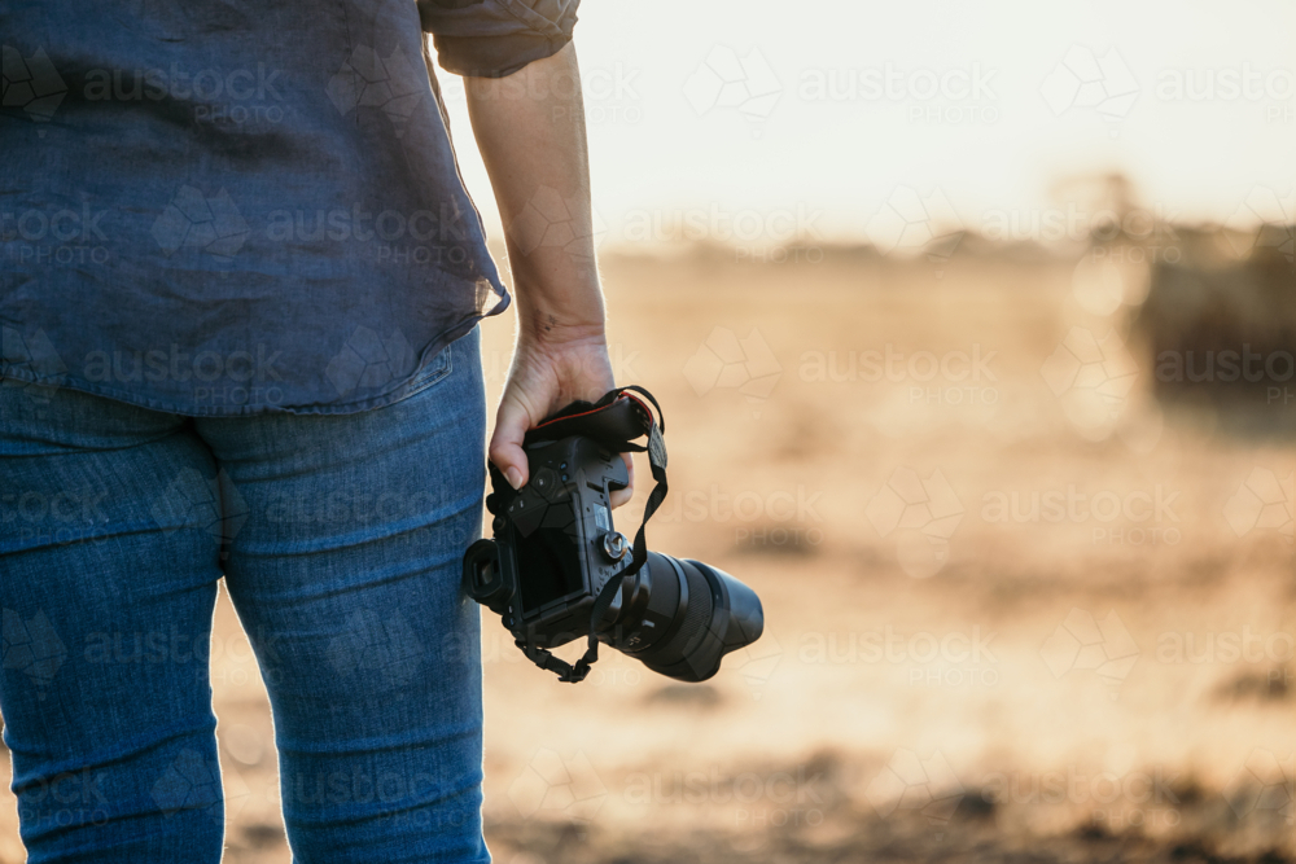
Q: Can you tell me whether the camera lens or the spot at (42, 194) is closer to the camera?
A: spot at (42, 194)
Q: in the picture how much farther away the dslr camera seen at (598, 561) is than the spot at (105, 188)
Measure in metres. Leave out the unit.
A: 0.147
Q: Range to the camera strap seen at (618, 439) (metres)? Leave out the unit.
A: 0.884
Q: Under 0.54 m from the camera, the spot at (312, 491)? (Y/N)
A: N
Q: What depth would a depth sensor at the camera report for the spot at (460, 395) (metres)? Leave out the unit.
A: 0.782
Q: In the actual world, the dslr camera seen at (598, 561) is how far from the camera strap seen at (618, 439) (metres)? Leave out the unit.
A: 0.069
